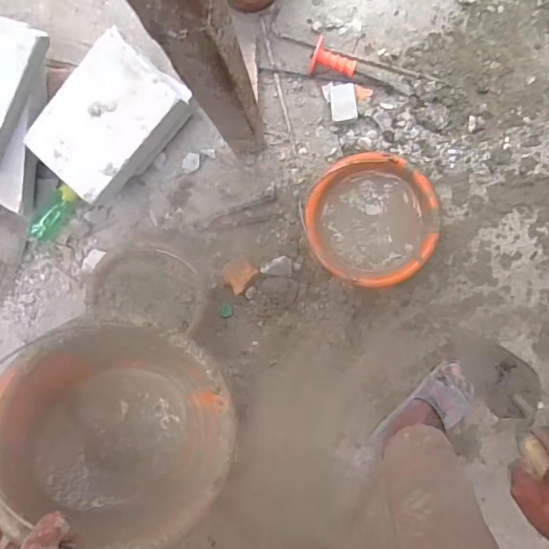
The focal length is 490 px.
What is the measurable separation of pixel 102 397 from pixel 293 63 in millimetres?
836

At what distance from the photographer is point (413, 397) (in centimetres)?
108.5

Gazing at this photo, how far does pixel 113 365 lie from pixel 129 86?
0.60 meters

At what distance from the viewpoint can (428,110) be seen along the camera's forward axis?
1054mm

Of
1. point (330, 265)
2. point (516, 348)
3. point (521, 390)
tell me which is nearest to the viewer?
point (521, 390)

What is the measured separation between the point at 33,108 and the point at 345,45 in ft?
2.26

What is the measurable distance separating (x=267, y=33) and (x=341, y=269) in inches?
22.60

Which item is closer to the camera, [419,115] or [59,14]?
[419,115]

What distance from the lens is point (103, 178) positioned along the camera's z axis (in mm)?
996

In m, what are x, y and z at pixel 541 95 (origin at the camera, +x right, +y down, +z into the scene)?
(0.569, -0.381, 1.032)

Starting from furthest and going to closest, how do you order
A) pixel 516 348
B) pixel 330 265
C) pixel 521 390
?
pixel 516 348
pixel 330 265
pixel 521 390

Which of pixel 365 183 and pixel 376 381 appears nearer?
pixel 365 183

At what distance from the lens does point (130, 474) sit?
0.62 metres

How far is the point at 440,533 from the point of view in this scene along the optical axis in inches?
28.34

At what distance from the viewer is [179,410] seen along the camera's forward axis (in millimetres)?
621

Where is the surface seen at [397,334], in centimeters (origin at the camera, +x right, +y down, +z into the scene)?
(28.3, 13.7, 111.9)

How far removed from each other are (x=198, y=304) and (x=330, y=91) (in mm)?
553

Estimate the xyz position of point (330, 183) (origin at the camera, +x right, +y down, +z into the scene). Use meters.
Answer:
(0.110, -0.178, 0.948)

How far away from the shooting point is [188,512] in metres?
0.52

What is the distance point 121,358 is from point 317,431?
0.68m

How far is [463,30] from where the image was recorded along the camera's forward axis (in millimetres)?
1048

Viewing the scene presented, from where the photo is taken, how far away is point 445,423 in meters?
1.07

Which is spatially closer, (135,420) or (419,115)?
(135,420)
